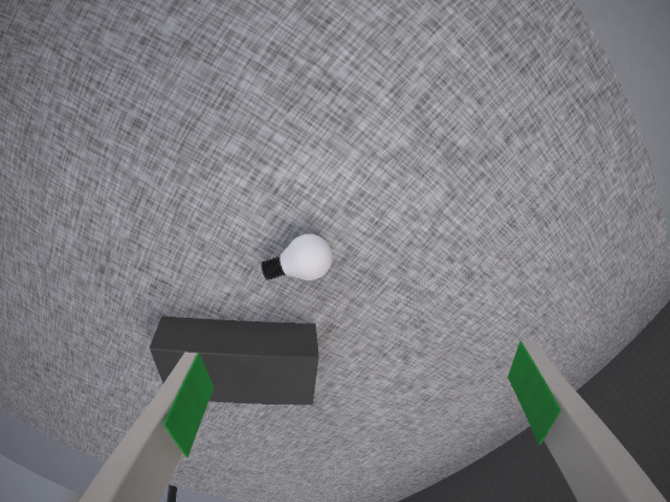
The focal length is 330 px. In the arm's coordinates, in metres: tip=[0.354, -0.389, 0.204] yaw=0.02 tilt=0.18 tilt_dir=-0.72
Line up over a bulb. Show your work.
Bulb: at (300, 259)
Where the gripper would land: (323, 193)
Offset right in the picture ≈ -0.019 m
Offset up in the picture ≈ -0.032 m
Picture right, in the arm's axes = (cos(yaw), sin(yaw)) = (cos(0.02), sin(0.02)) = (1.000, 0.020)
Picture up, in the arm's axes = (-sin(yaw), cos(yaw)) = (-0.020, 1.000)
Move = offset right × picture right + offset up × picture up = -0.019 × (1.000, 0.020) + (-0.032) × (-0.020, 1.000) = (-0.018, -0.032) m
New position = tip + move = (0.354, -0.389) + (-0.018, -0.032) = (0.336, -0.421) m
Distance to move = √((-0.018)² + (-0.032)²) = 0.037 m
Already lined up (within 0.02 m)? 0.037 ≥ 0.02, so no
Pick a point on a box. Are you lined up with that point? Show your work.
Box: at (244, 358)
Where the gripper would land: (323, 193)
Offset right in the picture ≈ -0.072 m
Offset up in the picture ≈ -0.104 m
Picture right, in the arm's axes = (cos(yaw), sin(yaw)) = (cos(0.02), sin(0.02)) = (1.000, 0.020)
Picture up, in the arm's axes = (-sin(yaw), cos(yaw)) = (-0.020, 1.000)
Move = offset right × picture right + offset up × picture up = -0.072 × (1.000, 0.020) + (-0.104) × (-0.020, 1.000) = (-0.070, -0.105) m
New position = tip + move = (0.354, -0.389) + (-0.070, -0.105) = (0.284, -0.494) m
Distance to move = √((-0.070)² + (-0.105)²) = 0.126 m
Lined up (within 0.02 m)? 0.126 ≥ 0.02, so no
